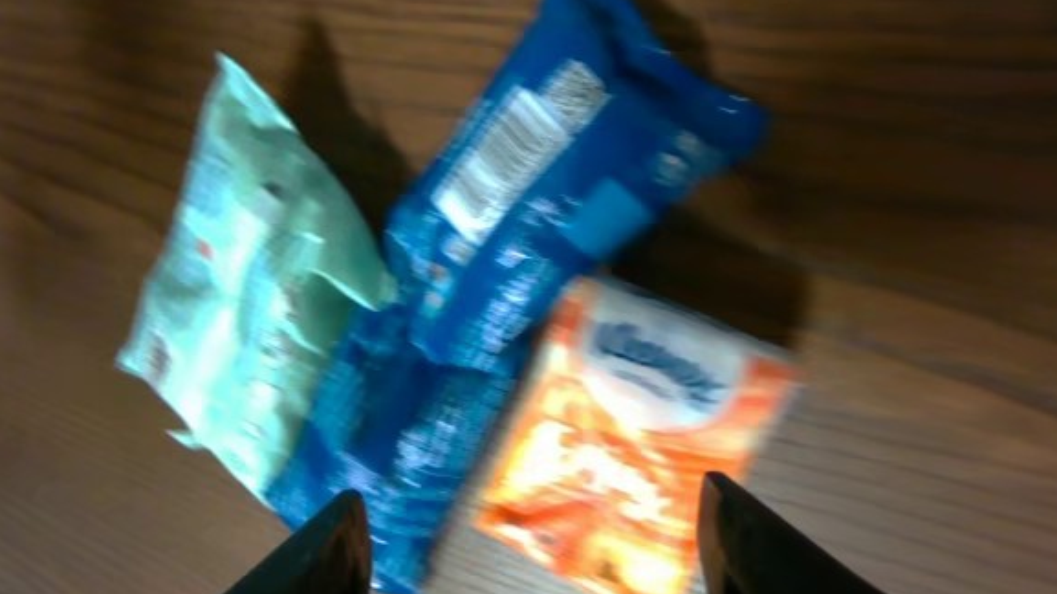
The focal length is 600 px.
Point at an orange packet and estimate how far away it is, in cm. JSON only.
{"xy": [656, 395], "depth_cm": 12.8}
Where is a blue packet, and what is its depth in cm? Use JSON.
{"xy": [599, 129], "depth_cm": 12.9}
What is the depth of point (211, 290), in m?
0.168
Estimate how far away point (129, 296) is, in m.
0.234
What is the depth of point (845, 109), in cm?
13.7
